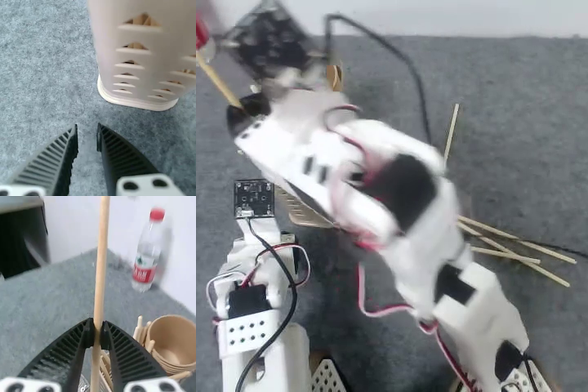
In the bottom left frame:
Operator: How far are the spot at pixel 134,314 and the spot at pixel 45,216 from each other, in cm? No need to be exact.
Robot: It's about 85 cm.
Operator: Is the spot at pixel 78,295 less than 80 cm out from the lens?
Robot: Yep
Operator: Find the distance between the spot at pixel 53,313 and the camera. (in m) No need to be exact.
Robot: 0.52 m or so.
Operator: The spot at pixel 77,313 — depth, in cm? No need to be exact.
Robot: About 51 cm.
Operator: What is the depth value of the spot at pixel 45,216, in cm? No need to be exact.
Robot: About 107 cm from the camera.
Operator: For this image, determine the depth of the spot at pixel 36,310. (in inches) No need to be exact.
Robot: Around 21 in.
